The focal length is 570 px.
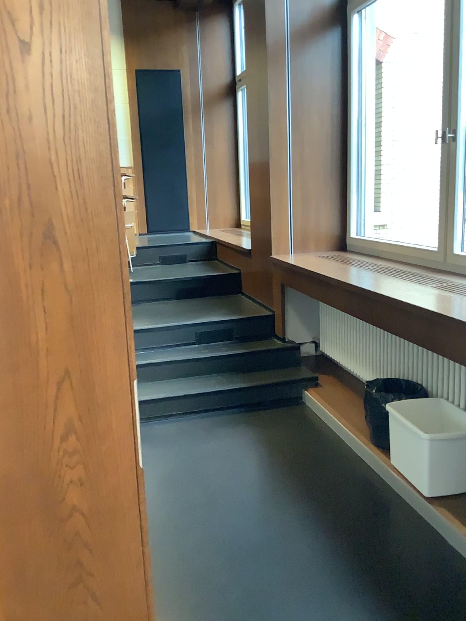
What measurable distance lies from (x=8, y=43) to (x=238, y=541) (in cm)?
210

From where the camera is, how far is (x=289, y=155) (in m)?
4.35

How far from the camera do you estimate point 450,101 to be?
309 cm

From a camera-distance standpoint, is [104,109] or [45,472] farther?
[45,472]

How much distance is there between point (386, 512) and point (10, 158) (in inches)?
90.2

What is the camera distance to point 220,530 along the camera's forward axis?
101 inches

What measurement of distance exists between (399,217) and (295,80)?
143 cm

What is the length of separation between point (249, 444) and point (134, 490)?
2108mm

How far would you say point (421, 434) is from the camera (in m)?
2.61

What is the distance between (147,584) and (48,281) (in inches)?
30.9

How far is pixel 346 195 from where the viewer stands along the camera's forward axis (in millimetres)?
4484

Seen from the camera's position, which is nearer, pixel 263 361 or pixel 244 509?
pixel 244 509

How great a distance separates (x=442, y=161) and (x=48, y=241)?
105 inches

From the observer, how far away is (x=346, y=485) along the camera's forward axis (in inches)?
115

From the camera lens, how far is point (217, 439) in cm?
348

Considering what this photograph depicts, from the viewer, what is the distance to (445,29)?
3044mm

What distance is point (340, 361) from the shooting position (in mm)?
4326

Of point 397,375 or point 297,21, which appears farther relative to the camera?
point 297,21

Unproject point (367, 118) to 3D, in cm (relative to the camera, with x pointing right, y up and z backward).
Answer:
(104, 149, -439)

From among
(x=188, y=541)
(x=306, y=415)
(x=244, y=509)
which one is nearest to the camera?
(x=188, y=541)

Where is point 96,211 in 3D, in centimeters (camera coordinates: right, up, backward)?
(-28, 20, -117)

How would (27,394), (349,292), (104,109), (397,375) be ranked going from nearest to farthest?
(104,109)
(27,394)
(349,292)
(397,375)

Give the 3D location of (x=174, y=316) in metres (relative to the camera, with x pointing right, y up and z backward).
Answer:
(-0.50, -0.05, -4.84)
